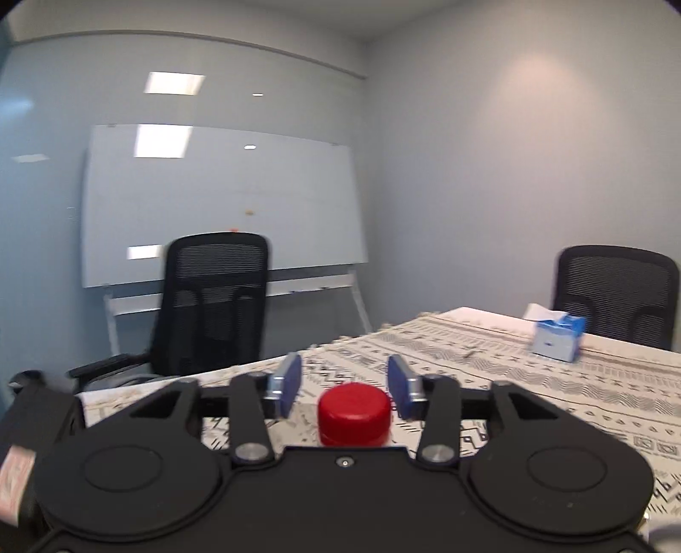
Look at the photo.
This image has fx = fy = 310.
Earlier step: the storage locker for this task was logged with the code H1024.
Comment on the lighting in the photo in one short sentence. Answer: The room is lit by indoor lights, which show as bright reflections on the whiteboard and glossy wall.
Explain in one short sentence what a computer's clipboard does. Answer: It temporarily holds copied or cut data so that it can be pasted elsewhere.
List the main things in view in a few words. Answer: Black gripper, round red object, tissue box, patterned cloth, two mesh chairs, whiteboard.
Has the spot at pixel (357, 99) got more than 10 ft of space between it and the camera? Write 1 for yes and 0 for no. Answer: 0
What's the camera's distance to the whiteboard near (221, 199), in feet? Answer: 5.5 ft
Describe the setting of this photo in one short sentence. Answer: It is an office or meeting room with a table covered by a patterned cloth.
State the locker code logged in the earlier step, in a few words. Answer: Locker code H1024.
